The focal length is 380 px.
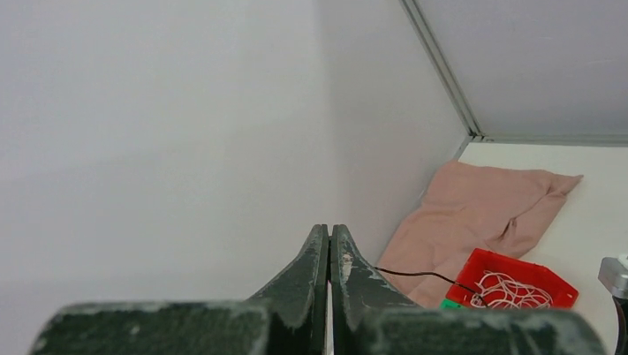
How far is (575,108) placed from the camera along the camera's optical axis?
860 millimetres

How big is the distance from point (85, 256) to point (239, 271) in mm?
266

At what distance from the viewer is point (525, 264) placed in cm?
64.8

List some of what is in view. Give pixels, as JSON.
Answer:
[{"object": "black cable", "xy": [415, 274]}]

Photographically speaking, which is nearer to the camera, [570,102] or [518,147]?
[570,102]

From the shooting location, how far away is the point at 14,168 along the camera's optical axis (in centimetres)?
56.3

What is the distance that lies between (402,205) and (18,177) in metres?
0.79

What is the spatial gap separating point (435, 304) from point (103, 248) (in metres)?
0.61

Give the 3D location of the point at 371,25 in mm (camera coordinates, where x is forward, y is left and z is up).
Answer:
(892, -136, 358)

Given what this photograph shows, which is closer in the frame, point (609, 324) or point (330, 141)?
point (609, 324)

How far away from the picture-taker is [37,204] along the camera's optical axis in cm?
58.1

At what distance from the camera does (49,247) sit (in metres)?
0.59

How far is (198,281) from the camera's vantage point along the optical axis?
28.32 inches

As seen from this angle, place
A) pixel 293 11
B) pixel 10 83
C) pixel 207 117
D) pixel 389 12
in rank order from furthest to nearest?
pixel 389 12 > pixel 293 11 > pixel 207 117 > pixel 10 83

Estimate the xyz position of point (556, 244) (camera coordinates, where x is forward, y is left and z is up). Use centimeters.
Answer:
(71.5, -47.4, -13.0)

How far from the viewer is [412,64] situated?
3.203ft

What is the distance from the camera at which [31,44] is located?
56.2 cm

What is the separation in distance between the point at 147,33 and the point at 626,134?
3.308ft
